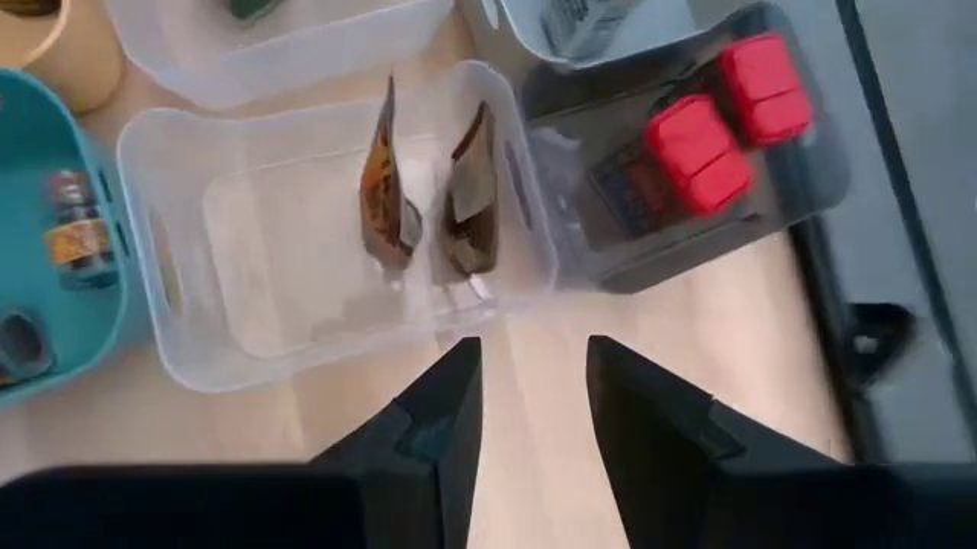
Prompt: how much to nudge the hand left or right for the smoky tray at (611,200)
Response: right: 82 mm

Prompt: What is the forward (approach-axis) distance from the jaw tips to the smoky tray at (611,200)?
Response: 270 mm

